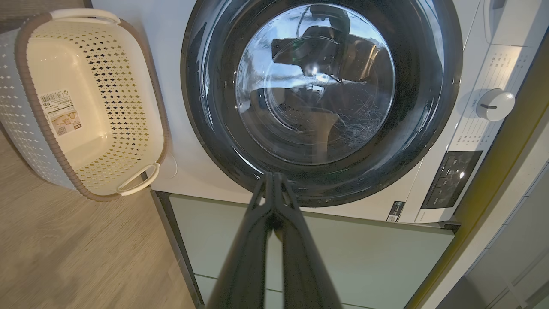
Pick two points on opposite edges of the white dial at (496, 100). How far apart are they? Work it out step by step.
Real span: about 5.2 cm
Edges: (489, 120), (501, 89)
Span in the image = sqrt((501 - 489)^2 + (120 - 89)^2) = 33 px
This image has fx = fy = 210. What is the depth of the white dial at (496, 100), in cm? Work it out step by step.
Depth = focal length * real span / span in the image = 210 * 5.2 / 33 = 33.1 cm
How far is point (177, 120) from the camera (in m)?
0.488
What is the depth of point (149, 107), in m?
0.468
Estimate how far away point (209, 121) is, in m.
0.436
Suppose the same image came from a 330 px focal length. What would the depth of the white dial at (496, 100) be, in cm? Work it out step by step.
Depth = focal length * real span / span in the image = 330 * 5.2 / 33 = 52.0 cm
